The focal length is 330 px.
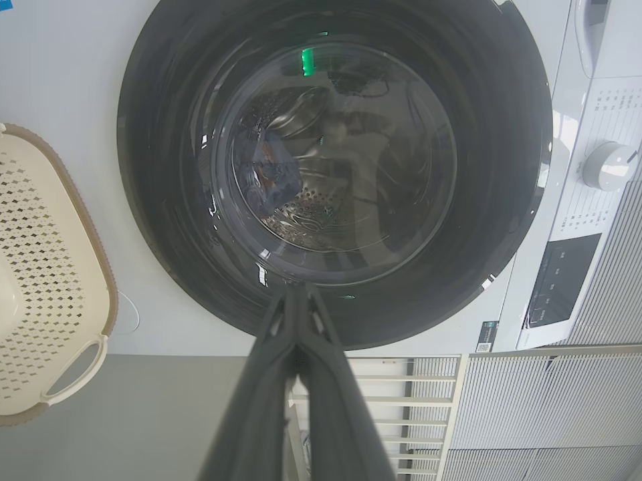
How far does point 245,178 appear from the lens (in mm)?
438

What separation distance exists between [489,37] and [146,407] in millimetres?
894

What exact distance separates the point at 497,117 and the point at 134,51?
36.6cm

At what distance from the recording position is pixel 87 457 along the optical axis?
0.528 metres

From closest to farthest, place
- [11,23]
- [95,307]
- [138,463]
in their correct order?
[11,23]
[95,307]
[138,463]

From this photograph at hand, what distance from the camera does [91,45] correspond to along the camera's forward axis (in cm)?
33.9

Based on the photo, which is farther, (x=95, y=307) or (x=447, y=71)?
(x=95, y=307)

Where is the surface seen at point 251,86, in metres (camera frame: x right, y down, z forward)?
(-0.077, -0.173, 0.368)

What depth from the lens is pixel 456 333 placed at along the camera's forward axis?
0.498 m

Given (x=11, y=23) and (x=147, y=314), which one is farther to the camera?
(x=147, y=314)

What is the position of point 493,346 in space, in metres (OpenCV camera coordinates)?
(0.276, 0.169, 0.515)

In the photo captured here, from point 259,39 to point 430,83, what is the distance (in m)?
0.184

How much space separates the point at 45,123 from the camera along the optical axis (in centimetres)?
37.8

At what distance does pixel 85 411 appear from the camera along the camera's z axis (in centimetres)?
53.6

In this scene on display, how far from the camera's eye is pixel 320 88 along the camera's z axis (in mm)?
384

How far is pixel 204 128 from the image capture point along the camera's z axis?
369mm

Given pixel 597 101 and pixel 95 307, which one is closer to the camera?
pixel 597 101

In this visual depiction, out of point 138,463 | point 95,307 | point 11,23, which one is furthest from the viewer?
point 138,463

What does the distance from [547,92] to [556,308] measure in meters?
0.335

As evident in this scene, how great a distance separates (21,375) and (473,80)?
1.963 ft

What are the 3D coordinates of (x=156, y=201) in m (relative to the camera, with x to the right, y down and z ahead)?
(-0.197, -0.047, 0.384)

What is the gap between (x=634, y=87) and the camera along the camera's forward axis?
0.360m

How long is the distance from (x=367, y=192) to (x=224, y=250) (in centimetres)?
20.5
